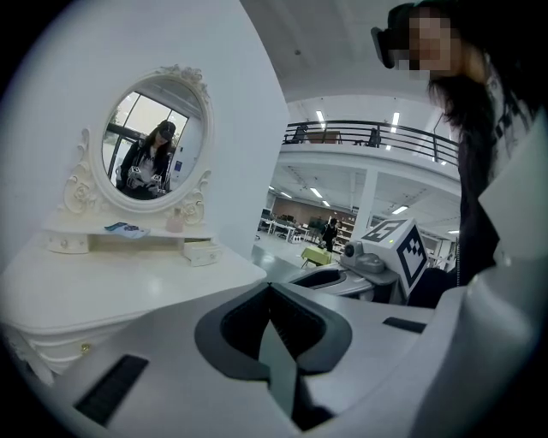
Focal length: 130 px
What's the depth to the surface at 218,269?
0.50 m
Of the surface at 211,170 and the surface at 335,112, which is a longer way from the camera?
The surface at 335,112
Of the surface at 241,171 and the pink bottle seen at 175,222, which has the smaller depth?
The pink bottle seen at 175,222
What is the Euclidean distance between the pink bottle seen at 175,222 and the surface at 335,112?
6.00 m
